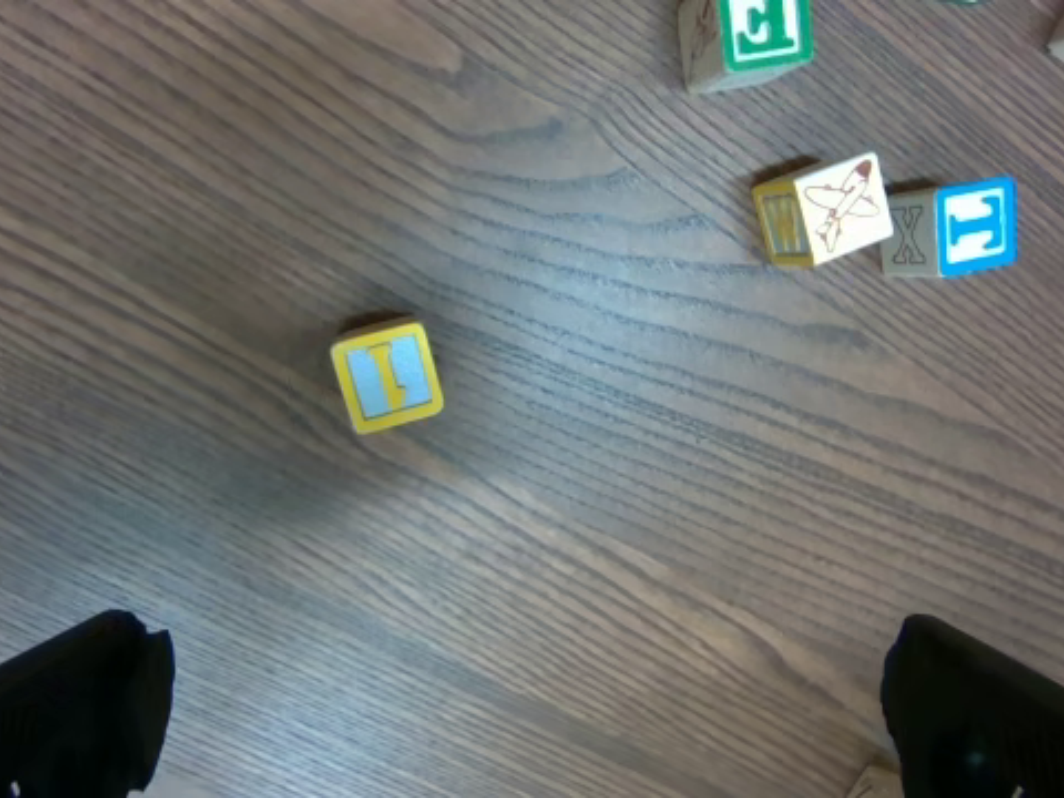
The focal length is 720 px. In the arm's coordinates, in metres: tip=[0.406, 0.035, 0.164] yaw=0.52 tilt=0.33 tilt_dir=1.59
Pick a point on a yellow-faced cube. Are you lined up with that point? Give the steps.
Yellow-faced cube: pixel (382, 362)
Going straight down, the gripper lands at: (423, 416)
Error right in the image ≈ -0.014 m
Error up in the image ≈ 0.023 m
Image right, in the arm's axes = (cos(yaw), sin(yaw)) = (cos(0.52), sin(0.52)) = (0.868, 0.497)
Image up, in the arm's axes = (-sin(yaw), cos(yaw)) = (-0.497, 0.868)
Move = error right * image right + error up * image up = -0.014 * (0.868, 0.497) + 0.023 * (-0.497, 0.868) = (-0.024, 0.013) m
New position = tip + move = (0.406, 0.035) + (-0.024, 0.013) = (0.382, 0.048) m
Distance to move = sqrt((-0.024)^2 + 0.013^2) = 0.027 m
Lined up (within 0.02 m)? 0.027 >= 0.02, so no
